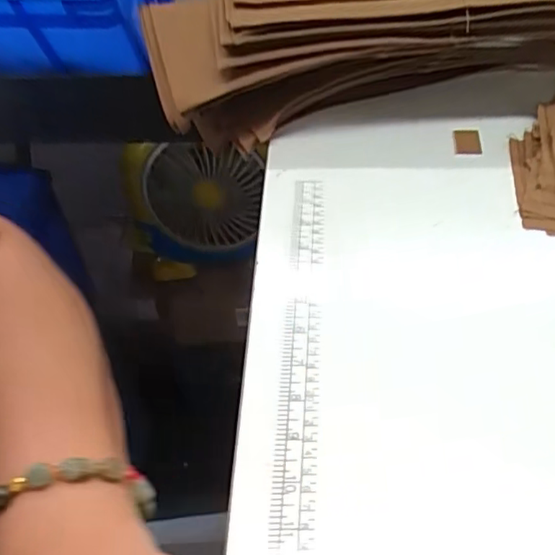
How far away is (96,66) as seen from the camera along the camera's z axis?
608mm

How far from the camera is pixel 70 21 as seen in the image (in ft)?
1.840

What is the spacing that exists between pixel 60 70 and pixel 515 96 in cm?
41.3

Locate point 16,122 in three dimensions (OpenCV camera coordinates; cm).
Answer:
(-27.9, -15.7, 73.5)

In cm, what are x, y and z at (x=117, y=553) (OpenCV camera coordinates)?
(-6.1, 10.8, 21.5)

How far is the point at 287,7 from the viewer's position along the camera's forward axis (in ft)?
1.598

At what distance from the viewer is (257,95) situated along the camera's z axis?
0.494 metres

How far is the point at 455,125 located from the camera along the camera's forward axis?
0.497 meters

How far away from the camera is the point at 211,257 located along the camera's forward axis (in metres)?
0.948

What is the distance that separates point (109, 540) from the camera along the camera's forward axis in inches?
8.68

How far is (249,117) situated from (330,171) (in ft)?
0.275

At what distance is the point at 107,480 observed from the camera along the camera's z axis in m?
0.250

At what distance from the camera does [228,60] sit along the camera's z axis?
0.481 metres

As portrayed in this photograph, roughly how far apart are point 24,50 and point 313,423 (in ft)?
1.498

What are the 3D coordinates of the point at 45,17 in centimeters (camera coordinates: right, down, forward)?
(-18.1, -20.1, 55.7)

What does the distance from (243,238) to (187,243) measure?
88 millimetres

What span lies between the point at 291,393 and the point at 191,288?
2.170 feet

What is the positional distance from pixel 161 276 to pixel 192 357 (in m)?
0.145
